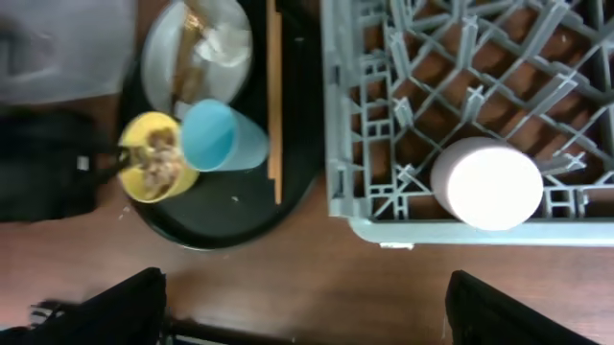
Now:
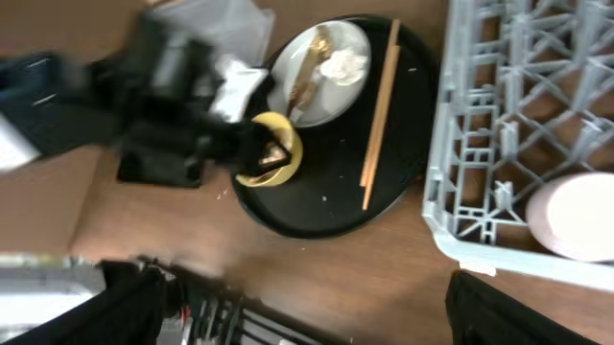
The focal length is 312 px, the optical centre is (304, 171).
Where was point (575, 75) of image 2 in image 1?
[455, 31]
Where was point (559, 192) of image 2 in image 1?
[455, 169]
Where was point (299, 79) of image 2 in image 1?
[177, 66]
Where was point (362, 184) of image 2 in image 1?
[270, 177]
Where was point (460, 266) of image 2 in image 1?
[381, 246]
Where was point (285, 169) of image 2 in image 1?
[184, 174]
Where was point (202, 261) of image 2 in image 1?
hidden
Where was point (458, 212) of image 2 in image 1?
[369, 192]
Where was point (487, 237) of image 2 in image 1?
[400, 212]
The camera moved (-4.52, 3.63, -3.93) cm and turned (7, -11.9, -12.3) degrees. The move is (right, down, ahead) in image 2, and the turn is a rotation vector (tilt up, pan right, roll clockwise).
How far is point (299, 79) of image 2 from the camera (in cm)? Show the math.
Match in image 1: (177, 66)
Lens distortion: small
Without the rotation = (177, 66) rotated by (-7, 11.9, 12.3) degrees = (269, 95)
Disparity in x = 269 - 299 = -30 px
Pixels from centre = 269 - 304 = -35 px
Depth = (focal length · move right - pixels from centre · move ahead) / disparity = (312 · (-4.52) - (-35) · (-3.93)) / (-30) = (-1410.24 - 137.55) / (-30) = -1547.79 / (-30) = 51.6 cm
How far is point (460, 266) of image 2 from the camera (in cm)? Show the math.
Match in image 1: (381, 246)
Lens distortion: small
Without the rotation = (381, 246) rotated by (-7, 11.9, 12.3) degrees = (434, 319)
Disparity in y = 319 - 266 = 53 px
Pixels from centre = 319 - 171 = 148 px
Depth = (focal length · move down - pixels from centre · move ahead) / disparity = (312 · 3.63 - 148 · (-3.93)) / 53 = (1132.56 - (-581.64)) / 53 = 1714.2 / 53 = 32.3 cm
